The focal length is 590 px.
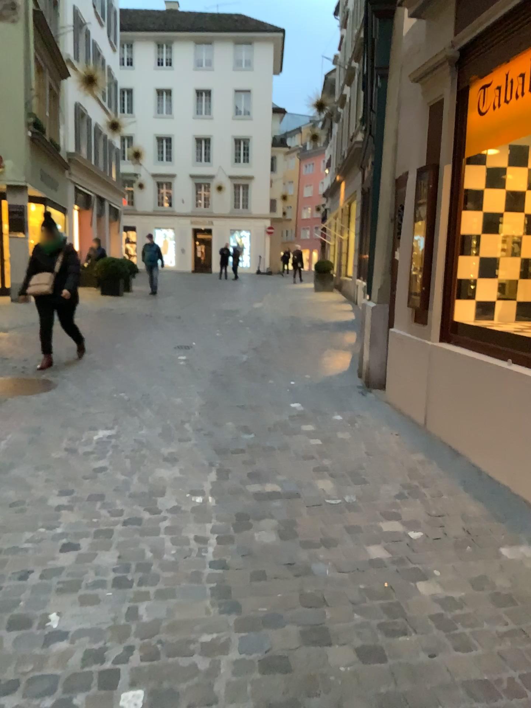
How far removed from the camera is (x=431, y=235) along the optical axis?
13.4 feet

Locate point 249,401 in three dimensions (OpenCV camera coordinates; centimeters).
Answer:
(-12, 43, 461)

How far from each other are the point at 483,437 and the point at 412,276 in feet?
5.50

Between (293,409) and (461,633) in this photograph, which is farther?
(293,409)

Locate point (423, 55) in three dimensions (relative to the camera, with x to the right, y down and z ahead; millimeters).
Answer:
(1114, -2042, 4129)

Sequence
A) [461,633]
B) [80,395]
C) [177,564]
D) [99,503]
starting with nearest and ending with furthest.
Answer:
1. [461,633]
2. [177,564]
3. [99,503]
4. [80,395]

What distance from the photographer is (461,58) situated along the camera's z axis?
377 centimetres

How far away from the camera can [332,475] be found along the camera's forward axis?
127 inches

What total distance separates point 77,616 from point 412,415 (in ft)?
9.36

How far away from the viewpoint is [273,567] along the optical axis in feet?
7.66

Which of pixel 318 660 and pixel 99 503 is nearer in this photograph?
pixel 318 660

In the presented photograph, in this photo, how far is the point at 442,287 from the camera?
13.0 ft

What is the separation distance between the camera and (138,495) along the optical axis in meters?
2.99

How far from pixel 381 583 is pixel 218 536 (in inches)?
29.1

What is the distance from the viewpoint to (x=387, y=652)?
1.85m

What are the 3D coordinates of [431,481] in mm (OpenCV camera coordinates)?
(892, 721, 3141)

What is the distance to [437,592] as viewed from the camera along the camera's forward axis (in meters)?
2.16

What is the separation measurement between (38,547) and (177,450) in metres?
1.21

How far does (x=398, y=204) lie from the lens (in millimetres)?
4730

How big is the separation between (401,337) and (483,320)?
2.34 feet

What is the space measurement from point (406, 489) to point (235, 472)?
93cm

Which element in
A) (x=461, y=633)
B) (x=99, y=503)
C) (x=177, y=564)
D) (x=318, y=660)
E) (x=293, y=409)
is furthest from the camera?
(x=293, y=409)

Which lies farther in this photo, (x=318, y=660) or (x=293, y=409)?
(x=293, y=409)
